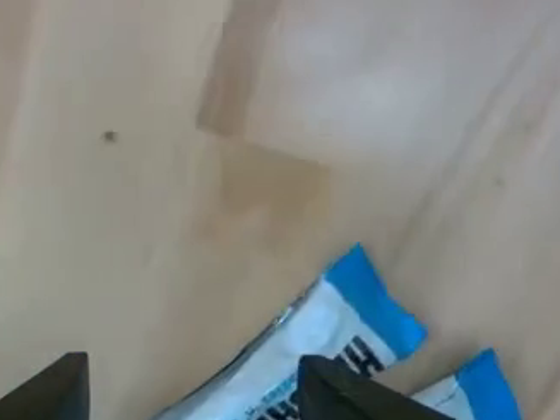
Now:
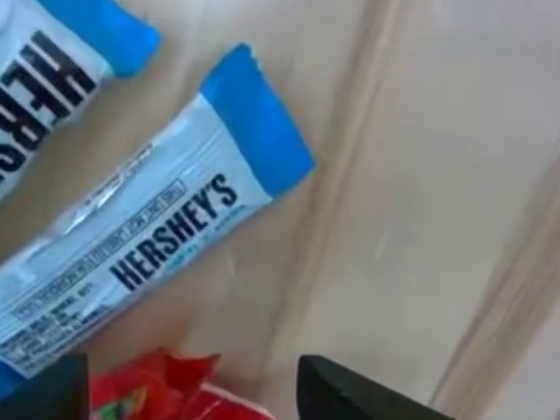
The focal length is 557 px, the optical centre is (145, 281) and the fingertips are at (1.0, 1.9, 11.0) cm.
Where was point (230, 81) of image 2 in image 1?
[476, 371]
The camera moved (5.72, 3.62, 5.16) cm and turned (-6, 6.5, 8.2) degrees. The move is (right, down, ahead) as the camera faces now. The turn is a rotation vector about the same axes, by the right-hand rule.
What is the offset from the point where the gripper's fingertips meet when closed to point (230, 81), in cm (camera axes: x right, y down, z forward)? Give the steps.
In image 1: (476, 371)
Lens distortion: small
With the camera's turn undone = (476, 371) rotated by (6, -6.5, -8.2) degrees = (398, 268)
Shift in y = 268 − 81 = 187 px
Pixels from centre = 268 − 281 = -13 px
Depth = (focal length × move down − pixels from centre × move ahead) / shift = (557 × 3.62 − (-13) × 5.16) / 187 = (2016.34 − (-67.08)) / 187 = 2083.42 / 187 = 11.1 cm
Right of the camera = (x − centre x) × depth / focal length = (230 − 145) × 11.1 / 557 = 1.7 cm
Down from the camera = (y − centre y) × depth / focal length = (81 − 281) × 11.1 / 557 = -4.0 cm
From the fingertips = (right, down, depth) − fingertips = (1.7, -4.0, 11.1) − (1.0, 1.9, 11.0) = (0.7, -5.9, 0.1) cm
Between the fingers? no
